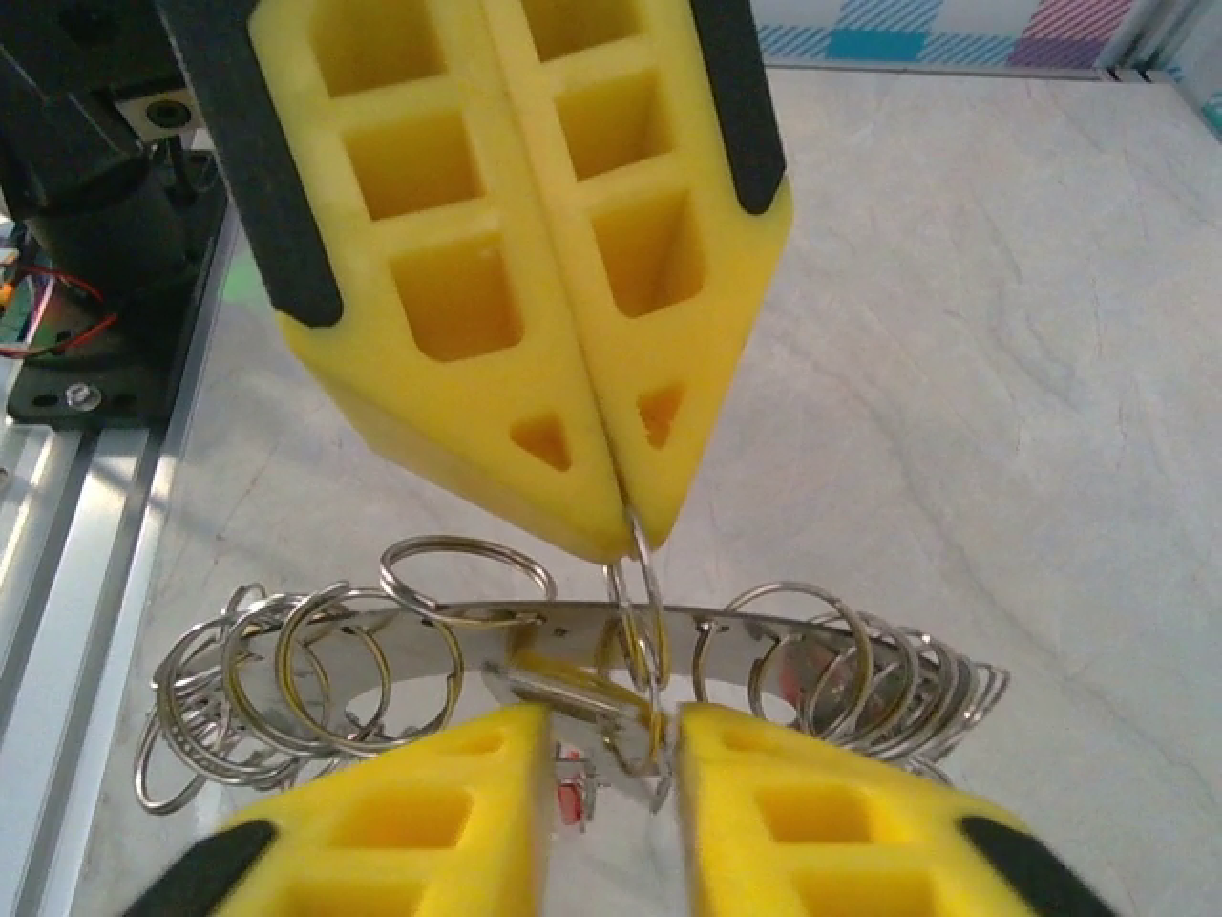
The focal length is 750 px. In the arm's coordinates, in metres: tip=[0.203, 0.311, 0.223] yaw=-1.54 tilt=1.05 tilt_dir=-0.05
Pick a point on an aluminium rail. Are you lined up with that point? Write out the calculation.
Aluminium rail: at (77, 516)
Going straight down, the gripper lands at: (603, 762)
Gap right in the picture ≈ -0.207 m
Gap up in the picture ≈ 0.139 m
Picture right, in the arm's axes = (cos(yaw), sin(yaw)) = (cos(-1.54), sin(-1.54)) = (0.031, -1.000)
Picture up, in the arm's axes = (-sin(yaw), cos(yaw)) = (1.000, 0.031)
Move = gap right × picture right + gap up × picture up = -0.207 × (0.031, -1.000) + 0.139 × (1.000, 0.031) = (0.133, 0.211) m
New position = tip + move = (0.203, 0.311) + (0.133, 0.211) = (0.336, 0.522) m
Length of the move = √(0.133² + 0.211²) = 0.249 m
Lined up (within 0.02 m)? 0.249 ≥ 0.02, so no
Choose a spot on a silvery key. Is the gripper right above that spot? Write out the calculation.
Silvery key: at (573, 692)
Going straight down, the gripper lands at: (603, 762)
Gap right in the picture ≈ -0.005 m
Gap up in the picture ≈ 0.009 m
Picture right, in the arm's axes = (cos(yaw), sin(yaw)) = (cos(-1.54), sin(-1.54)) = (0.031, -1.000)
Picture up, in the arm's axes = (-sin(yaw), cos(yaw)) = (1.000, 0.031)
Move = gap right × picture right + gap up × picture up = -0.005 × (0.031, -1.000) + 0.009 × (1.000, 0.031) = (0.009, 0.005) m
New position = tip + move = (0.203, 0.311) + (0.009, 0.005) = (0.212, 0.316) m
Length of the move = √(0.009² + 0.005²) = 0.010 m
Lined up (within 0.02 m)? 0.010 < 0.02, so yes
